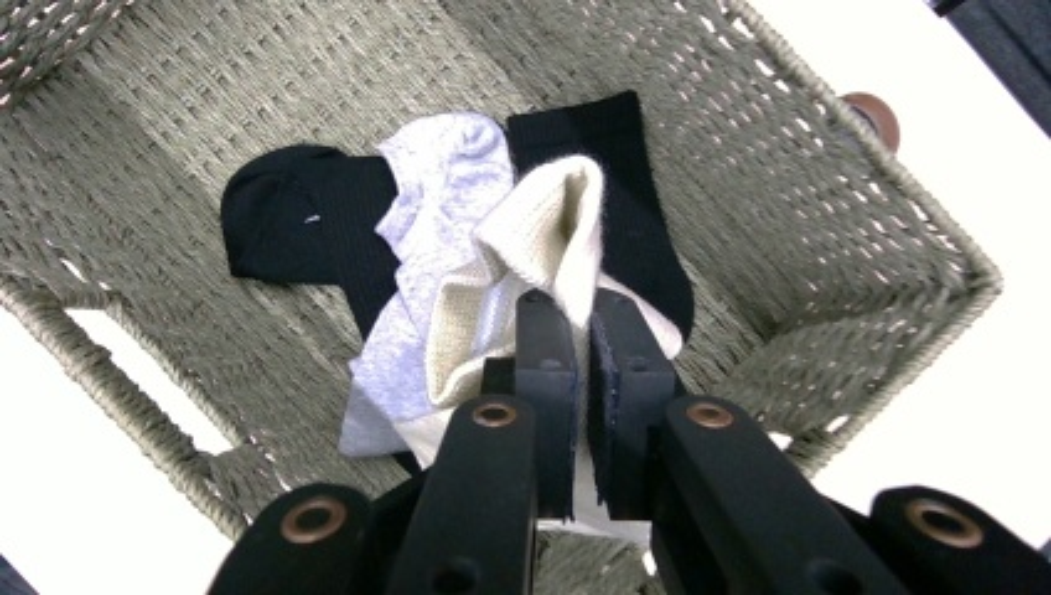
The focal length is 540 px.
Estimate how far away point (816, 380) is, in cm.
22.9
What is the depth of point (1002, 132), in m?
0.32
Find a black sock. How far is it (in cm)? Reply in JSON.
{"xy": [308, 197], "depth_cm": 28.3}
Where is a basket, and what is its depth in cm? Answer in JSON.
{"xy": [844, 278], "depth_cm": 26.1}
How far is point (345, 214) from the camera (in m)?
0.28
